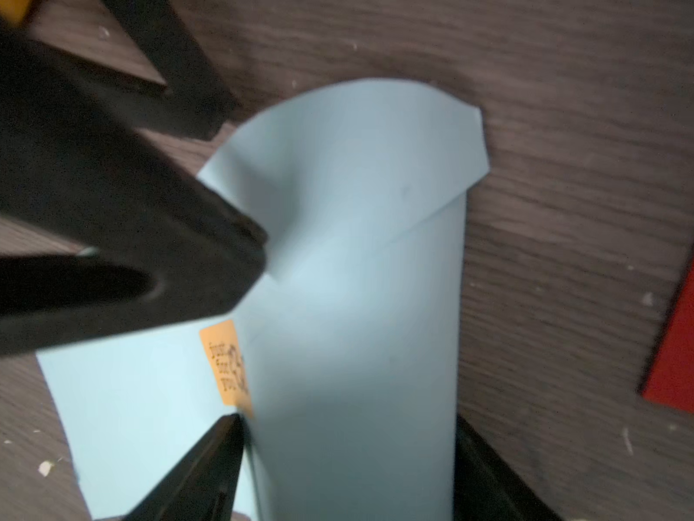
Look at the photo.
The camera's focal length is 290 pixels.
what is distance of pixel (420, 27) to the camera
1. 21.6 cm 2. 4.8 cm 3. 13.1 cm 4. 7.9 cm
4
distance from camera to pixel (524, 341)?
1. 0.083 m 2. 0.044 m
1
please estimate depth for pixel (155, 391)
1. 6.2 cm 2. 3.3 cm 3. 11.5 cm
3
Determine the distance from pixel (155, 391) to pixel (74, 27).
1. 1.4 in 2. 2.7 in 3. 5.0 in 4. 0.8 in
3
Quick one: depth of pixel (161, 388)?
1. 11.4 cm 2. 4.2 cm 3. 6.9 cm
1
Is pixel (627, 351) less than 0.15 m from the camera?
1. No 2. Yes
2
